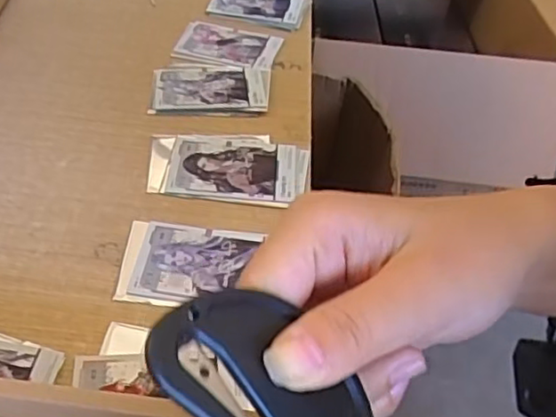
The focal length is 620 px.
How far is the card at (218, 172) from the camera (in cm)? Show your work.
Edges: (149, 159), (309, 178)
Actual size ≈ 12.9 cm
Size in pixels = √((309 − 149)² + (178 − 159)²) = 161 px
Distance from the camera = focal length × actual size / size in pixels = 620 × 12.9 / 161 = 49.7 cm
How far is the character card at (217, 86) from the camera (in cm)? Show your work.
Edges: (152, 90), (269, 88)
Actual size ≈ 10.9 cm
Size in pixels = √((269 − 152)² + (90 − 88)²) = 117 px
Distance from the camera = focal length × actual size / size in pixels = 620 × 10.9 / 117 = 57.8 cm
